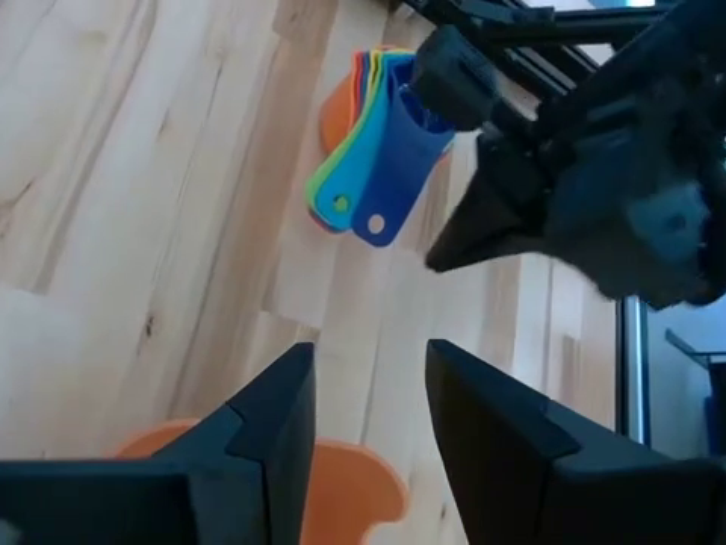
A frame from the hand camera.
1. Could you estimate how far the spot at pixel column 339, row 520 is from the camera?
Somewhere near 0.263 m.
2. From where this photo was taken, how far away is the spot at pixel column 564, row 448?
Roughly 0.062 m.
3. what is distance of the spot at pixel column 519, row 147 to the camera
Estimated at 0.246 m.
4. Along the viewing direction, how far away is the spot at pixel column 409, row 150?
Around 0.300 m.
5. Which has the larger depth value, the spot at pixel column 460, row 85 or the spot at pixel column 434, row 24?
That would be the spot at pixel column 434, row 24.
6. How far apart are the spot at pixel column 434, row 24 and the spot at pixel column 339, row 520 in real space, point to point?
It comes to 0.421 m.
